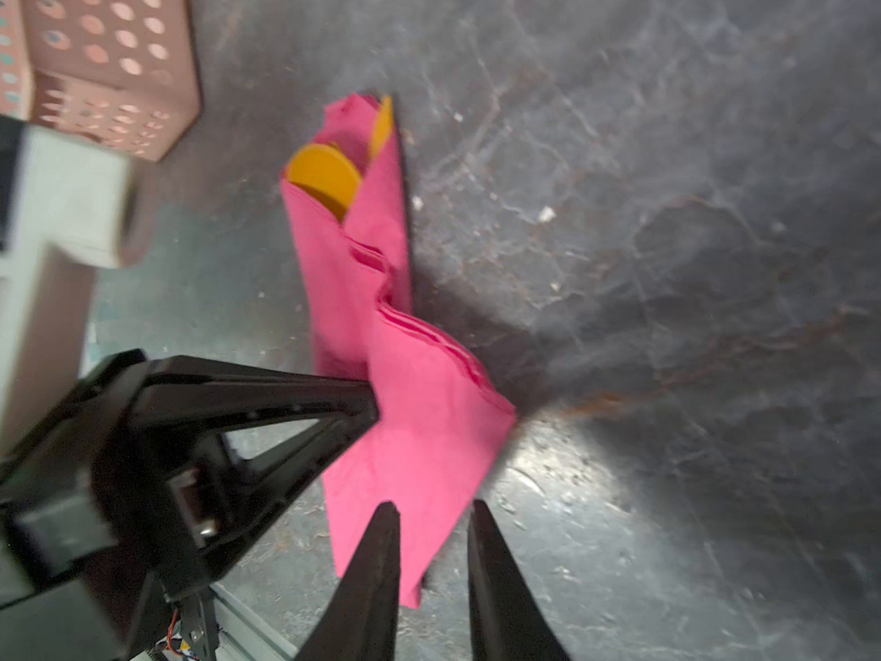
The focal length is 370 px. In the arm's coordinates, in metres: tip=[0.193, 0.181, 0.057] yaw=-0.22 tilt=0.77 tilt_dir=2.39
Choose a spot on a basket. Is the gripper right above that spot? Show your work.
Basket: at (103, 75)
Spot straight below the gripper: (514, 458)
Offset right in the image ≈ -0.223 m
Offset up in the image ≈ 0.164 m
Image right, in the arm's axes = (cos(yaw), sin(yaw)) = (cos(-0.22), sin(-0.22)) = (0.976, -0.218)
Image up, in the arm's axes = (-sin(yaw), cos(yaw)) = (0.218, 0.976)
Move = offset right × image right + offset up × image up = -0.223 × (0.976, -0.218) + 0.164 × (0.218, 0.976) = (-0.182, 0.209) m
Goal = tip + move = (0.193, 0.181) + (-0.182, 0.209) = (0.011, 0.390) m
Distance to move = √((-0.182)² + 0.209²) = 0.277 m
Lined up (within 0.02 m)? 0.277 ≥ 0.02, so no
